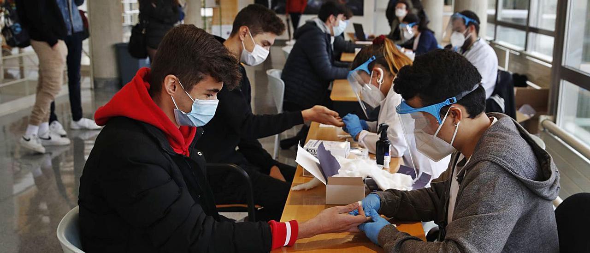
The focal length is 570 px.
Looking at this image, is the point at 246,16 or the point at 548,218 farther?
the point at 246,16

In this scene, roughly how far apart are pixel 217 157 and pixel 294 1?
10.9 meters

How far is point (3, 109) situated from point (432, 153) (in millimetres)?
5698

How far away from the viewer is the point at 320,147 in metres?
2.17

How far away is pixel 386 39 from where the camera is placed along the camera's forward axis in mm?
3033

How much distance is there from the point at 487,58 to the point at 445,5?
10.4 meters

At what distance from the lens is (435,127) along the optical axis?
5.32 ft

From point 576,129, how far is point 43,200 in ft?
13.0

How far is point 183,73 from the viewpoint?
1.65 meters

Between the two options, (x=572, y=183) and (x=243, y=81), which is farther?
(x=572, y=183)

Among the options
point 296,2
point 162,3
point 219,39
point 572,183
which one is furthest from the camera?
point 296,2

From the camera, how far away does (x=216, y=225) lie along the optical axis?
162 cm

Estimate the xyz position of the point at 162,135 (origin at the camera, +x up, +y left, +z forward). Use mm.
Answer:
(-27, 381, 1642)

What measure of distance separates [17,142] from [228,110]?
324 cm

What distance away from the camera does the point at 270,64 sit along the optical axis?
11.1 m

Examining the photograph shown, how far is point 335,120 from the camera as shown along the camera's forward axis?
292 centimetres

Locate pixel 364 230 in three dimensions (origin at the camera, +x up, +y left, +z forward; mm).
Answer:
(-311, -208, 1716)

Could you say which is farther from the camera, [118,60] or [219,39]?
[118,60]

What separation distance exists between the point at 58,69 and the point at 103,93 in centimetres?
274

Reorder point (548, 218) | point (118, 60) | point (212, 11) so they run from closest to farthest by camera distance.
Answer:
1. point (548, 218)
2. point (118, 60)
3. point (212, 11)

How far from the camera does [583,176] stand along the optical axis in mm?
3658

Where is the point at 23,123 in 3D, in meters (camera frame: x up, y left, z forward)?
(0.03, 2.75, 5.79)

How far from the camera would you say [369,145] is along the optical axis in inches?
106
